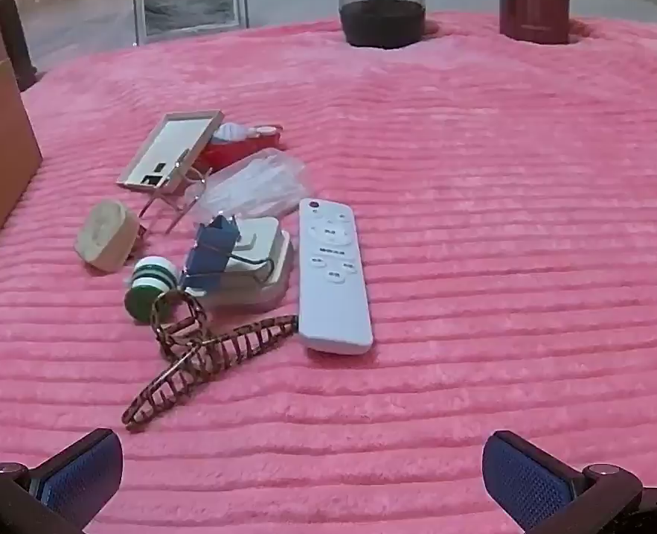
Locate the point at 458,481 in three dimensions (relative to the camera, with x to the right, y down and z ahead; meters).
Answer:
(0.060, 0.096, 0.235)

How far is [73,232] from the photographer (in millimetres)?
434

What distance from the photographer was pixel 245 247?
13.46 inches

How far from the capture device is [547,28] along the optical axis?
748 millimetres

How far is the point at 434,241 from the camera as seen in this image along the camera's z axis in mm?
379

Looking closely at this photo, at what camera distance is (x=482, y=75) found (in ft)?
2.053

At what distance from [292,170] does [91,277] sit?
0.171 metres

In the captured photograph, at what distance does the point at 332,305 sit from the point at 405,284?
0.198 ft

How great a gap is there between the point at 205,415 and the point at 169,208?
8.88 inches

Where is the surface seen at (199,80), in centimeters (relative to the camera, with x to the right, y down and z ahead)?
(-16.6, -24.4, 68.4)

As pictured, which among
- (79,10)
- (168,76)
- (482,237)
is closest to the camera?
(482,237)

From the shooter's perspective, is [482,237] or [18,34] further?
[18,34]

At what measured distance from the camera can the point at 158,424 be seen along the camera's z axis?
0.271m

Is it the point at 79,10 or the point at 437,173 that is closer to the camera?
the point at 437,173

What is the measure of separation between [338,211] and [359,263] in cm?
5.9

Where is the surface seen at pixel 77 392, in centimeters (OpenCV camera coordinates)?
(-14.4, 7.1, 29.2)

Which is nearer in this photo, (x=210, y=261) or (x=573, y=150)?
(x=210, y=261)

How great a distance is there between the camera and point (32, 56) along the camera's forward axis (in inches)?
44.28

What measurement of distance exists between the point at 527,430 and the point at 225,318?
0.187m

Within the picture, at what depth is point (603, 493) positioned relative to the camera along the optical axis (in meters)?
0.078

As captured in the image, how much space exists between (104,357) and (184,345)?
0.054 metres

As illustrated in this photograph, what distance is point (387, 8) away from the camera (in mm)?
741

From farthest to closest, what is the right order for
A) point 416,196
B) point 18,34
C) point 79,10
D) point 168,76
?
point 79,10 → point 18,34 → point 168,76 → point 416,196
